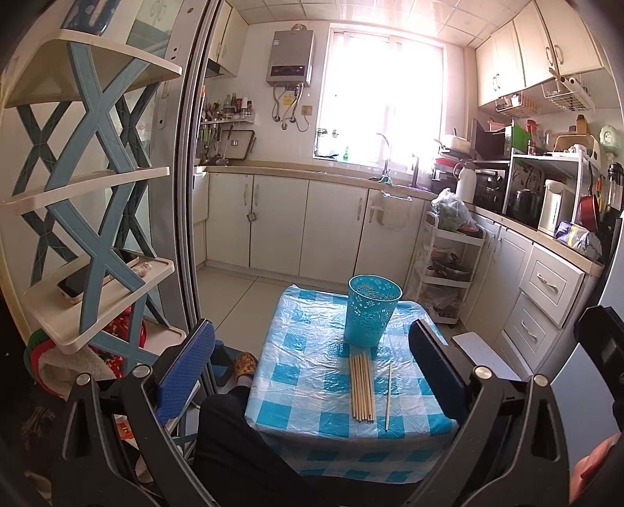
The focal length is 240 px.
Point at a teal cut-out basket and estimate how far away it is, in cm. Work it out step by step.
Pixel: (369, 323)
Endpoints: (347, 309), (392, 313)
Size in the image = √((392 - 347)² + (313 - 309)²) = 45 px
Physical size ≈ 11.0 cm
Depth = focal length × physical size / size in the image = 240 × 11.0 / 45 = 58.7 cm
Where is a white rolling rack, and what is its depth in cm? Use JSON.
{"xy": [429, 233], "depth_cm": 125.8}
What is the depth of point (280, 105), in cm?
175.8
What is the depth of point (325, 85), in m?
1.71
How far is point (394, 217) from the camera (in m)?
1.33
